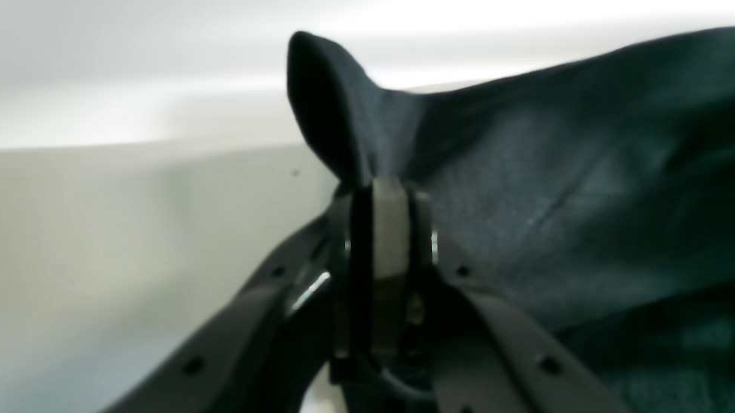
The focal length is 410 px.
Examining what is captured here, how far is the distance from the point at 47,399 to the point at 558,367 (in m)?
0.202

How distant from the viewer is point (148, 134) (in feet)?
0.614

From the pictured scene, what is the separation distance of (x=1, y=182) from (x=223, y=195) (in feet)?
0.341

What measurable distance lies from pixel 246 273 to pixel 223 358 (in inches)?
4.44

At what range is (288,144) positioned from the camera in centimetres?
18.2

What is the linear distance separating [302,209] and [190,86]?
7.9cm

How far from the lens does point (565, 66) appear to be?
0.181 m

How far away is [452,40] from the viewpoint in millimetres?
189

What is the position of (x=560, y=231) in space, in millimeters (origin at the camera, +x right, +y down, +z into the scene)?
(79, 11, 165)

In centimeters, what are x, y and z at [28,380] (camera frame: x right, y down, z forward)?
(-14.3, 7.3, 16.8)

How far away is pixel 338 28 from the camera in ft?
0.634

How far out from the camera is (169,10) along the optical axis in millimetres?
201

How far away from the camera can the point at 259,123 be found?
0.185 meters

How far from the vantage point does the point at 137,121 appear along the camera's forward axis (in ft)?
0.620

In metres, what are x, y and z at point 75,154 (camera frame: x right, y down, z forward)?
(-0.132, -0.023, 0.188)

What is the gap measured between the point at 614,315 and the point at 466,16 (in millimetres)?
144

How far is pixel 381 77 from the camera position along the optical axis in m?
0.187
